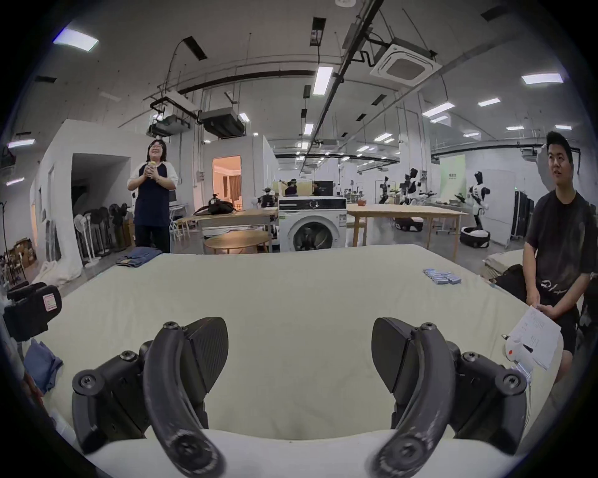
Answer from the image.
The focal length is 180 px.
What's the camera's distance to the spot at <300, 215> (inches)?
about 57.2 in

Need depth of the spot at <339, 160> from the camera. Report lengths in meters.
about 7.406 m

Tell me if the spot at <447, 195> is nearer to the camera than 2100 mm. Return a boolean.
false

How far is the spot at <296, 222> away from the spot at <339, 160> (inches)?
about 279.5 in

